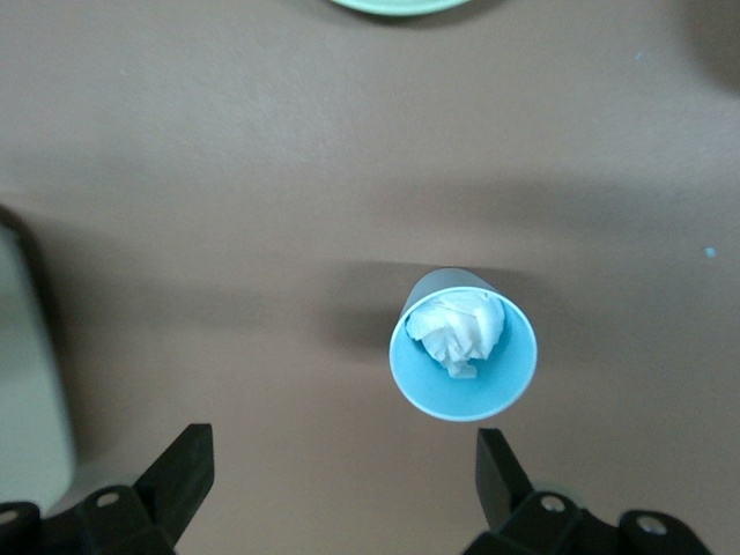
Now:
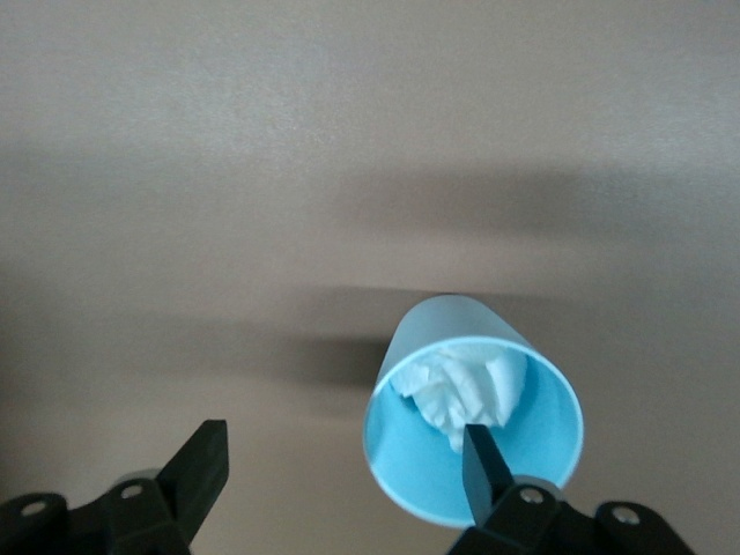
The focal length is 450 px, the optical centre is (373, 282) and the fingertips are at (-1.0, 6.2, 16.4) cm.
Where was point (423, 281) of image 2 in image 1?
[430, 258]
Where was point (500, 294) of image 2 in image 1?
[489, 268]
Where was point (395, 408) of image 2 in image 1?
[409, 348]
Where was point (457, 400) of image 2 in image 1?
[454, 340]
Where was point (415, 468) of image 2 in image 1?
[425, 387]
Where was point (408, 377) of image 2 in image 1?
[419, 325]
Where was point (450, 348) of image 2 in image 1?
[449, 303]
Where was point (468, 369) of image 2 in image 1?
[462, 317]
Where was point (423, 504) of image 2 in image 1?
[433, 407]
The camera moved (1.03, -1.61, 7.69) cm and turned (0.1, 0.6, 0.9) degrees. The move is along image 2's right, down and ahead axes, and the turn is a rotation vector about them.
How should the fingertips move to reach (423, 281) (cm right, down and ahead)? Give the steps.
Same point in image 1: (430, 258)
Lens distortion: small
Without the rotation = (430, 258) rotated by (-0.1, -0.6, -0.9) degrees = (425, 258)
Disparity in y = 258 − 281 = -23 px
Pixels from centre = 258 − 282 = -24 px
Depth = (focal length × move down − pixels from centre × move ahead) ÷ disparity = (450 × (-1.61) − (-24) × 7.69) ÷ (-23) = (-724.5 − (-184.56)) ÷ (-23) = -539.94 ÷ (-23) = 23.5 cm
Right of the camera = (x − centre x) × depth ÷ focal length = (423 − 373) × 23.5 ÷ 450 = 2.6 cm
Down from the camera = (y − centre y) × depth ÷ focal length = (281 − 282) × 23.5 ÷ 450 = -0.1 cm
Offset = (right, down, depth) − fingertips = (2.6, -0.1, 23.5) − (-1.0, 6.2, 16.4) = (3.6, -6.3, 7.1) cm
Between the fingers? no
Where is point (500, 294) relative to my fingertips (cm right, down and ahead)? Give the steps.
Same point in image 1: (489, 268)
Lens distortion: small
Without the rotation = (489, 268) rotated by (-0.1, -0.6, -0.9) degrees = (484, 267)
Disparity in y = 267 − 294 = -27 px
Pixels from centre = 267 − 282 = -15 px
Depth = (focal length × move down − pixels from centre × move ahead) ÷ disparity = (450 × (-1.61) − (-15) × 7.69) ÷ (-27) = (-724.5 − (-115.35)) ÷ (-27) = -609.15 ÷ (-27) = 22.6 cm
Right of the camera = (x − centre x) × depth ÷ focal length = (500 − 373) × 22.6 ÷ 450 = 6.4 cm
Down from the camera = (y − centre y) × depth ÷ focal length = (294 − 282) × 22.6 ÷ 450 = 0.6 cm
Offset = (right, down, depth) − fingertips = (6.4, 0.6, 22.6) − (-1.0, 6.2, 16.4) = (7.4, -5.6, 6.2) cm
Between the fingers? no
